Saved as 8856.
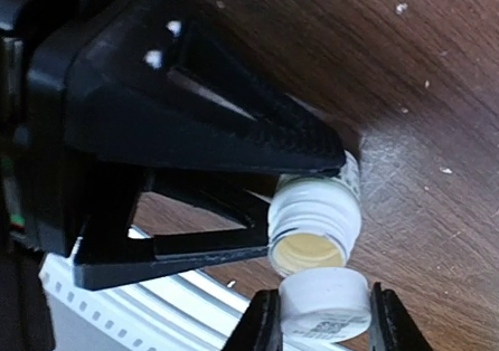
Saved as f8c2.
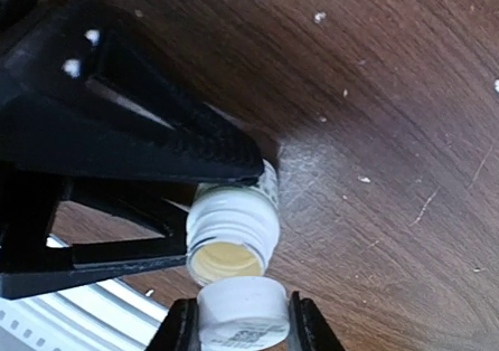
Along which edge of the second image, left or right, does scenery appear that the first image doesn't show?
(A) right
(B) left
(A) right

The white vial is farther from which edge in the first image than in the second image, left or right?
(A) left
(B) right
(A) left

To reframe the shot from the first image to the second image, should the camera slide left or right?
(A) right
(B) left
(A) right

